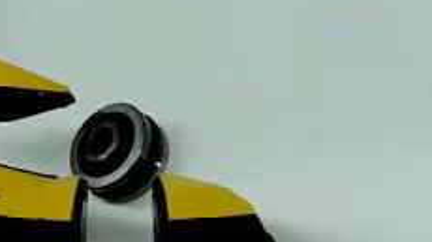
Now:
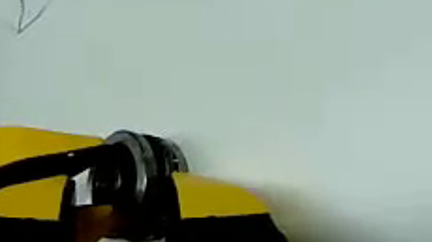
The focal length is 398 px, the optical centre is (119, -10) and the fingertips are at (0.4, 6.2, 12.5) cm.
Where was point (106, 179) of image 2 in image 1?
[99, 140]
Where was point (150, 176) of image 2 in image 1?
[143, 154]
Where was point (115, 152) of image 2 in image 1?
[115, 118]
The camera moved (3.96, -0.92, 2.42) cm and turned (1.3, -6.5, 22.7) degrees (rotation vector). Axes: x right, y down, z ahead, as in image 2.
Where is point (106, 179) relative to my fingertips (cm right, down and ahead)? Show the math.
In image 1: (99, 140)
Lens distortion: large, but it mostly cancels out here
With the camera's turn undone = (99, 140) rotated by (-1.3, 6.5, -22.7) degrees = (205, 139)
Disparity in x = 205 - 106 = 99 px
Pixels from centre = 205 - 119 = 86 px
Depth = (focal length * move right - pixels from centre * move ahead) / disparity = (398 * 3.96 - 86 * 2.42) / 99 = (1576.08 - 208.12) / 99 = 1367.96 / 99 = 13.8 cm
Right of the camera ≈ -0.5 cm
Down from the camera ≈ 7.1 cm
Offset = (right, down, depth) - fingertips = (-0.5, 7.1, 13.8) - (0.4, 6.2, 12.5) = (-0.9, 0.9, 1.3) cm
Would closing now pinch that exact spot? maybe
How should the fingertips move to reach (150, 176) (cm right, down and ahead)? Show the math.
In image 1: (143, 154)
Lens distortion: large, but it mostly cancels out here
With the camera's turn undone = (143, 154) rotated by (-1.3, 6.5, -22.7) degrees = (254, 137)
Disparity in x = 254 - 150 = 104 px
Pixels from centre = 254 - 119 = 135 px
Depth = (focal length * move right - pixels from centre * move ahead) / disparity = (398 * 3.96 - 135 * 2.42) / 104 = (1576.08 - 326.7) / 104 = 1249.38 / 104 = 12.0 cm
Right of the camera ≈ 1.0 cm
Down from the camera ≈ 6.1 cm
Offset = (right, down, depth) - fingertips = (1.0, 6.1, 12.0) - (0.4, 6.2, 12.5) = (0.6, -0.1, -0.5) cm
Would closing now pinch that exact spot? yes
